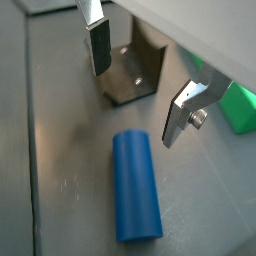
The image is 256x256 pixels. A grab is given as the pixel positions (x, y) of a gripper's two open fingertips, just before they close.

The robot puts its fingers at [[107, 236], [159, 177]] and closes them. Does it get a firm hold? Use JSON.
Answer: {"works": true}

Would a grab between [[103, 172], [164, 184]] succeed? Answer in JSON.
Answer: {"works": true}

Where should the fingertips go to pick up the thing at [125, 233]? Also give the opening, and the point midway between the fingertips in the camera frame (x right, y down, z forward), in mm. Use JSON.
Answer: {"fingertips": [[105, 188], [161, 183]], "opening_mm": 74, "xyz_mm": [12, 57, 206]}

